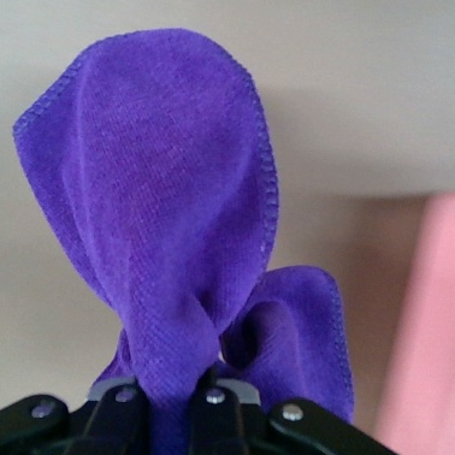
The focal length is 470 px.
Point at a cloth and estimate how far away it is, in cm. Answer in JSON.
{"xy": [146, 157], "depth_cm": 15.0}
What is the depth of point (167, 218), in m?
0.148
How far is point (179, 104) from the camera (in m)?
0.155
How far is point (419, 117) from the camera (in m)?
0.318
